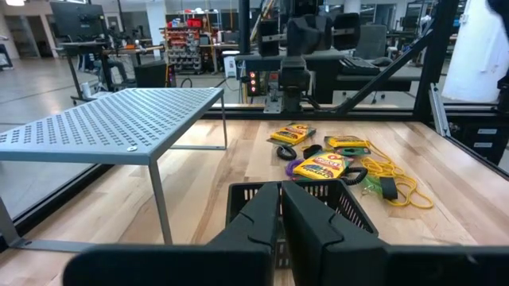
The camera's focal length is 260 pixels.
For this image, determine the depth of the boxes @ 319,165. I need it in cm. Use a full sentence.
=> From where the picture was taken, the boxes @ 319,165 is about 45.3 centimeters away.
Compared with the jaws, is the boxes @ 319,165 on the left or the right? Use a full sentence.
=> To reach the boxes @ 319,165, the hand has to go right.
